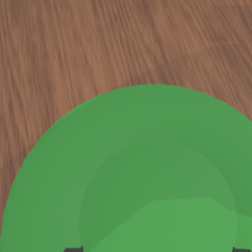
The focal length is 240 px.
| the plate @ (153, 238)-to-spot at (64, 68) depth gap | 6.3 centimetres |
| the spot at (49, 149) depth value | 17.3 centimetres |
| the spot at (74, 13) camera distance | 24.5 centimetres |
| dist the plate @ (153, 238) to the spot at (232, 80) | 15.0 centimetres |
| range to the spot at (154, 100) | 18.7 centimetres |
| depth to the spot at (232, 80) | 21.0 centimetres |
